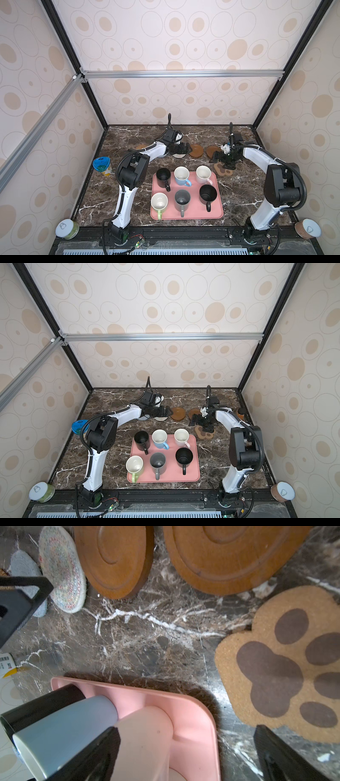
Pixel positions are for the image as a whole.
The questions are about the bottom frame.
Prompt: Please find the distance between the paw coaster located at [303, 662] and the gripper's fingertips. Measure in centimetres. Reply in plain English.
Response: The separation between the fingertips and the paw coaster located at [303, 662] measures 10.0 centimetres.

